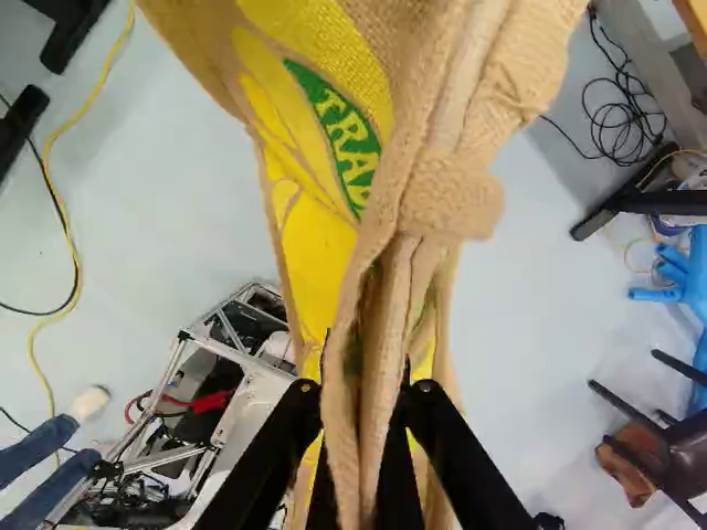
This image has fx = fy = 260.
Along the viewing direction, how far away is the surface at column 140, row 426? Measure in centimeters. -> 63.5 cm
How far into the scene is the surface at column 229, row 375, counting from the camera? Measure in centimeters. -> 74.2 cm
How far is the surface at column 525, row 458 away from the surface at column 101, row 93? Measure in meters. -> 2.639 m
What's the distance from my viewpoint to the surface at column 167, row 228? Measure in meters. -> 1.078 m
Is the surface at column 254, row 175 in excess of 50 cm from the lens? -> yep
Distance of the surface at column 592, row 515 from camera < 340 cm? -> yep
